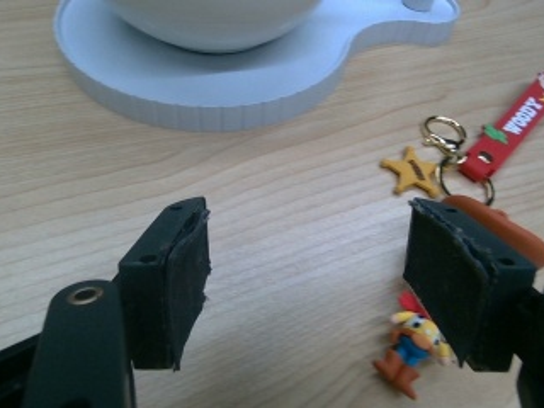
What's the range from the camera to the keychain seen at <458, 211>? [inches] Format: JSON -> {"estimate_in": 3.6}
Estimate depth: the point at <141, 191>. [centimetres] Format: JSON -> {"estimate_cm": 15.8}
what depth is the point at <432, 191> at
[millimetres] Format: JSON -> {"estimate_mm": 170}
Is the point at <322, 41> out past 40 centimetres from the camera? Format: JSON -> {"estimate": false}
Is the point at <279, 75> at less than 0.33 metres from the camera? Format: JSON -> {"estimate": true}
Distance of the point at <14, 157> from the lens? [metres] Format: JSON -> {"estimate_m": 0.162}
